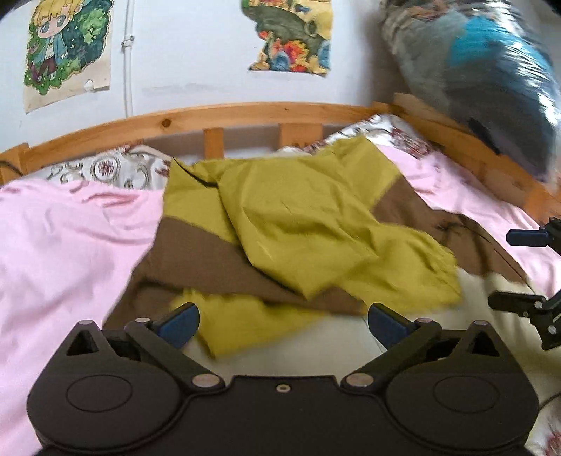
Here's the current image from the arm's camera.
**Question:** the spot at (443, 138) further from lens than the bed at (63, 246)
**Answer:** Yes.

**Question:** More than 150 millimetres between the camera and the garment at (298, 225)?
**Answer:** Yes.

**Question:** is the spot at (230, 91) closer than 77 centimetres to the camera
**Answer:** Yes.

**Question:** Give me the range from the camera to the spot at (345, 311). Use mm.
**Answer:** 279 millimetres.

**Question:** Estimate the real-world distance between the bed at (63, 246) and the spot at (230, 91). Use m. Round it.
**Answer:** 0.52 metres.

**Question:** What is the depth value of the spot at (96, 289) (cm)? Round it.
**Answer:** 27 centimetres.

